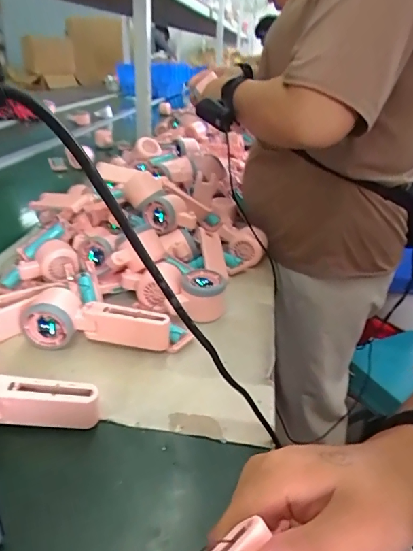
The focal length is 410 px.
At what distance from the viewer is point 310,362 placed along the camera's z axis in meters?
0.749

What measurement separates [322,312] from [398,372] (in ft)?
1.402

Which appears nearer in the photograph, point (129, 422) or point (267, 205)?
point (129, 422)

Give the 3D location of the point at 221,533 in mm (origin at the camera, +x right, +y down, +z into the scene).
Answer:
(8, 127, 202)

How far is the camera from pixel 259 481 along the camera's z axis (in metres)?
0.213

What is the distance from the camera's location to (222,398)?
419 millimetres

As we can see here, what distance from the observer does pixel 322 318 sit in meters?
0.711

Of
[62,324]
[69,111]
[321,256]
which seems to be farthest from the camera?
[69,111]

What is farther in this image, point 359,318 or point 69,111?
point 69,111

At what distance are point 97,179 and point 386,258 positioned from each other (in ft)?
1.933

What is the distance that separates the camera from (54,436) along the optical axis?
14.70 inches

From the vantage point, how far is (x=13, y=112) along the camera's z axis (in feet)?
5.402

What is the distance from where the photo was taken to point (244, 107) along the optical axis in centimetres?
59.3

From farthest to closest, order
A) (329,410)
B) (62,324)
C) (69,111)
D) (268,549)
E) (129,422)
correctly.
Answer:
(69,111) > (329,410) > (62,324) > (129,422) > (268,549)

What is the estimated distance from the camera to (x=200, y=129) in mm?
1272

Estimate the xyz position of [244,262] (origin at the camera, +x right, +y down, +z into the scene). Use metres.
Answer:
(0.062, -0.020, 0.660)

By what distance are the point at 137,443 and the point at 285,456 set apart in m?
0.192

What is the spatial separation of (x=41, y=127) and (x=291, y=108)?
1558 mm

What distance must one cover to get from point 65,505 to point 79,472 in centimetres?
2.8

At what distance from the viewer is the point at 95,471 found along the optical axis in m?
0.352

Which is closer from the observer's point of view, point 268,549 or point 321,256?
point 268,549

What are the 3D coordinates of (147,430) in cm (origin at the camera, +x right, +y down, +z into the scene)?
(-5.6, 14.5, 38.3)

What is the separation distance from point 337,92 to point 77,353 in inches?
16.73
